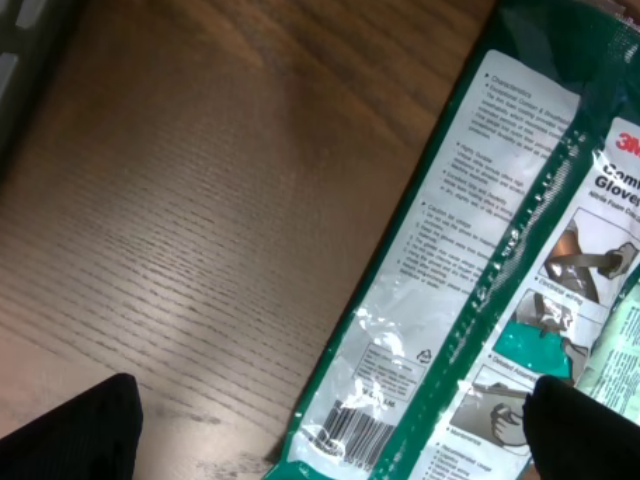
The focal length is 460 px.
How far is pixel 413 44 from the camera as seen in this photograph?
219 mm

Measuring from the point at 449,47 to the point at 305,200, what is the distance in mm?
103

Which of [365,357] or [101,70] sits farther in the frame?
[365,357]

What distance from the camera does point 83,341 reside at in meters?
0.243

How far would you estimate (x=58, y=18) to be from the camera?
0.188 meters

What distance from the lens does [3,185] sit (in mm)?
222

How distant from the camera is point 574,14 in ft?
0.696

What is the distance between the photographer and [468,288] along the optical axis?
235mm

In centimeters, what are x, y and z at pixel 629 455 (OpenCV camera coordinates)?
(4.4, 3.0, 6.2)

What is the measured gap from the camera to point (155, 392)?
252 millimetres

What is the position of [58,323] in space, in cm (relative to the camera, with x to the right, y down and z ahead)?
(-13.7, 4.4, 24.0)

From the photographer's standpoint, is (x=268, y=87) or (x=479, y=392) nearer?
(x=268, y=87)

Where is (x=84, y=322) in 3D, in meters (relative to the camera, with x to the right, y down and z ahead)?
(-0.123, 0.043, 0.240)

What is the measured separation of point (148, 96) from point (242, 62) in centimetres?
4.7

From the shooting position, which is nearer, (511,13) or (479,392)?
(511,13)

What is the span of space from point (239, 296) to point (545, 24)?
203mm

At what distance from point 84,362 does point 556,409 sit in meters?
0.238

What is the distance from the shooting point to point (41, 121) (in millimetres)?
217

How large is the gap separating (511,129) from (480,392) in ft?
0.454

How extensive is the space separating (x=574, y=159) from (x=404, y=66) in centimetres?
9.4

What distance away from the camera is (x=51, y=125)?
0.217m
